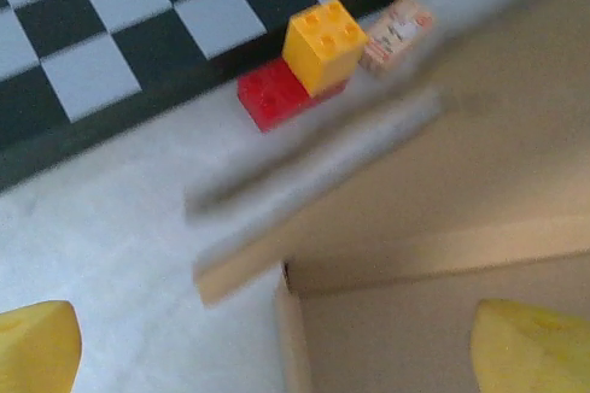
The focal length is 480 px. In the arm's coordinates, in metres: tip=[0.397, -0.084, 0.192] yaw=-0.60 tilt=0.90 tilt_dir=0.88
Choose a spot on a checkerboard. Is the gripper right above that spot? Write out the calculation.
Checkerboard: at (72, 5)
Where the gripper would land: (235, 353)
Offset right in the image ≈ -0.099 m
Offset up in the image ≈ 0.180 m
Image right, in the arm's axes = (cos(yaw), sin(yaw)) = (cos(-0.60), sin(-0.60)) = (0.825, -0.565)
Image up, in the arm's axes = (-sin(yaw), cos(yaw)) = (0.565, 0.825)
Move = offset right * image right + offset up * image up = -0.099 * (0.825, -0.565) + 0.180 * (0.565, 0.825) = (0.020, 0.204) m
New position = tip + move = (0.397, -0.084) + (0.020, 0.204) = (0.417, 0.120) m
Length of the move = sqrt(0.020^2 + 0.204^2) = 0.205 m
Lined up (within 0.02 m)? 0.205 >= 0.02, so no
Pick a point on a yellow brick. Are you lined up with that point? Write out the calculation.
Yellow brick: at (323, 39)
Where the gripper would land: (235, 353)
Offset right in the image ≈ 0.041 m
Offset up in the image ≈ 0.153 m
Image right, in the arm's axes = (cos(yaw), sin(yaw)) = (cos(-0.60), sin(-0.60)) = (0.825, -0.565)
Image up, in the arm's axes = (-sin(yaw), cos(yaw)) = (0.565, 0.825)
Move = offset right * image right + offset up * image up = 0.041 * (0.825, -0.565) + 0.153 * (0.565, 0.825) = (0.120, 0.103) m
New position = tip + move = (0.397, -0.084) + (0.120, 0.103) = (0.517, 0.019) m
Length of the move = sqrt(0.120^2 + 0.103^2) = 0.158 m
Lined up (within 0.02 m)? 0.158 >= 0.02, so no
